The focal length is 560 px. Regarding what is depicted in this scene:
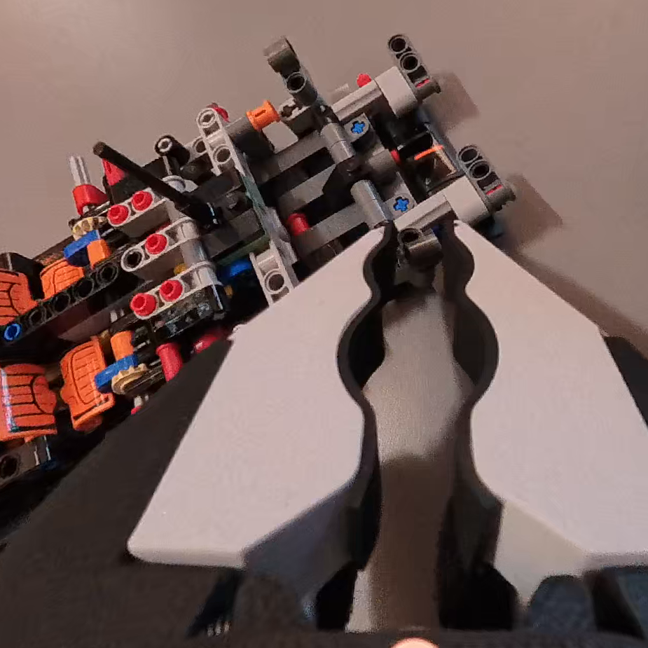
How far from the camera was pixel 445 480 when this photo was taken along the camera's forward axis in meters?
0.151

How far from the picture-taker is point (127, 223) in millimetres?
177

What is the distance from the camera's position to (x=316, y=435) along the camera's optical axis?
0.080m

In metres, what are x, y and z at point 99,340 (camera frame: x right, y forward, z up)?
(-0.063, 0.179, -0.004)

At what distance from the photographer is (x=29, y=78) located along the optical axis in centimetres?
26.5

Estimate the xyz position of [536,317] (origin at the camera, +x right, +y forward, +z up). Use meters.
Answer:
(0.038, 0.094, 0.001)

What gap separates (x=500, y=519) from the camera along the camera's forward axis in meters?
0.067

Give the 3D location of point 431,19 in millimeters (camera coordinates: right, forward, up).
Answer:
(40, 194, 111)

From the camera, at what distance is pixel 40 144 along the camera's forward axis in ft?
0.819

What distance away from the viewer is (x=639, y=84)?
6.21 inches

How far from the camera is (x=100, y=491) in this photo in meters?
0.077

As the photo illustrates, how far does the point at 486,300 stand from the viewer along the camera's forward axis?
10.0 cm
